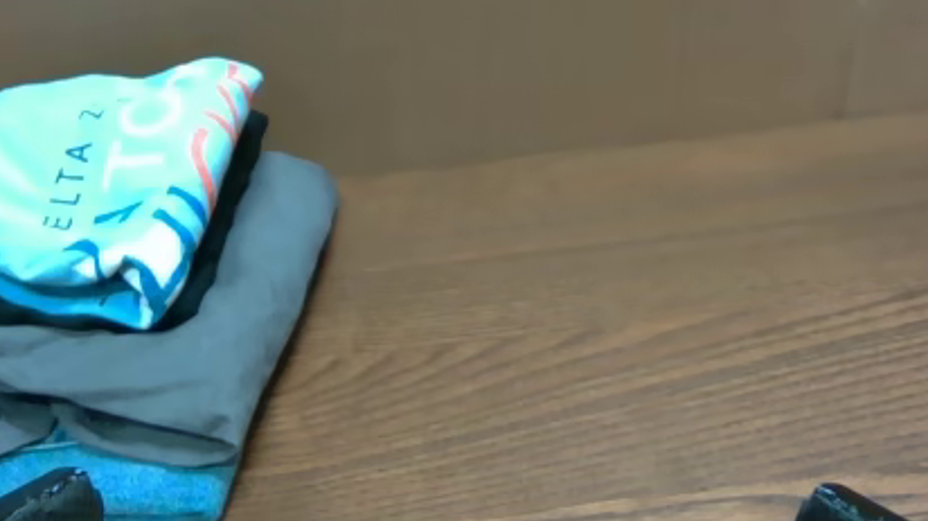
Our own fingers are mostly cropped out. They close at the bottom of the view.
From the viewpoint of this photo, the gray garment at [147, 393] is 0.310 m away.
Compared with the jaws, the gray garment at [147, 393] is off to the left.
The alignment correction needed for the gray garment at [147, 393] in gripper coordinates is 0.130 m to the left and 0.119 m down.
